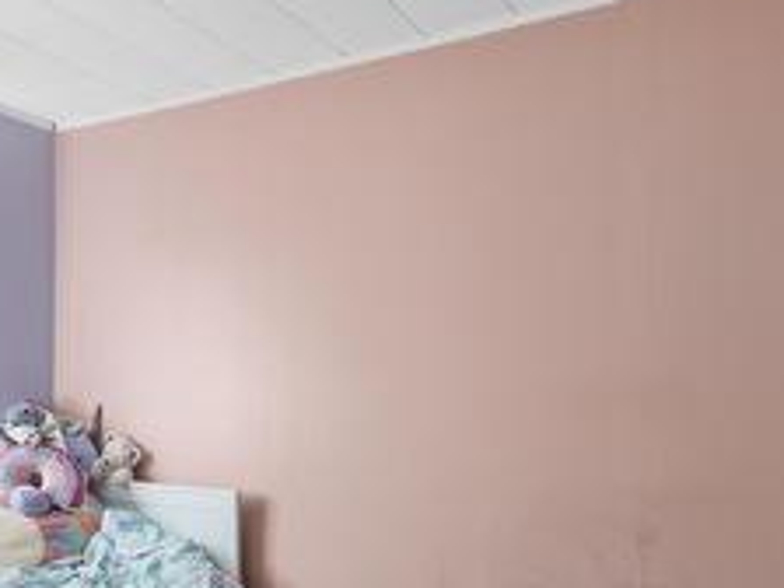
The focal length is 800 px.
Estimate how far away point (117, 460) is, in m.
3.117
